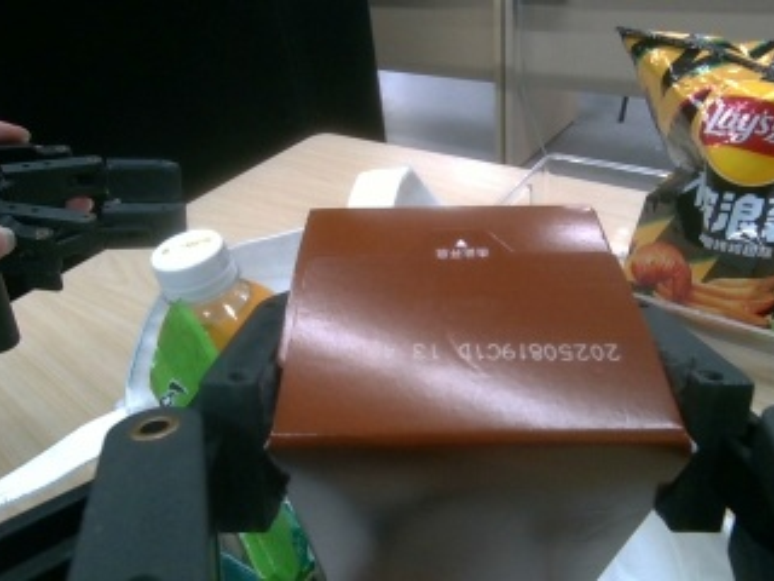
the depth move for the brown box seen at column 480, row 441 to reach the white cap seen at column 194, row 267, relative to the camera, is farther
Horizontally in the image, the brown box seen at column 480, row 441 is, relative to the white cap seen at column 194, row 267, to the right.
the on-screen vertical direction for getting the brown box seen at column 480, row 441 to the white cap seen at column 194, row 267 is up
